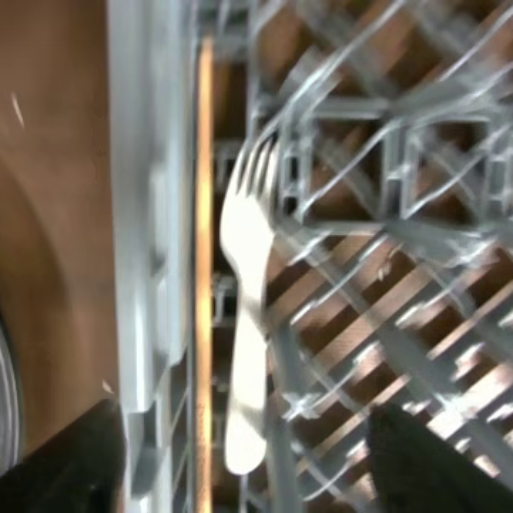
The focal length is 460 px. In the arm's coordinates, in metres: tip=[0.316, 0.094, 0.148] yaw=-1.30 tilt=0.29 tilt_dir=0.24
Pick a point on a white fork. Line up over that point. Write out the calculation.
White fork: pixel (244, 285)
Where the gripper would land: (245, 296)
Error right in the image ~ 0.000 m
Error up in the image ~ 0.005 m
Image right, in the arm's axes = (cos(yaw), sin(yaw)) = (cos(-1.30), sin(-1.30)) = (0.267, -0.964)
Image up, in the arm's axes = (-sin(yaw), cos(yaw)) = (0.964, 0.267)
Move = error right * image right + error up * image up = 0.000 * (0.267, -0.964) + 0.005 * (0.964, 0.267) = (0.005, 0.001) m
Goal = tip + move = (0.316, 0.094) + (0.005, 0.001) = (0.321, 0.095) m
Distance to move = sqrt(0.005**2 + 0.001**2) = 0.005 m
Lined up before moving (within 0.02 m)? 0.005 < 0.02, so yes
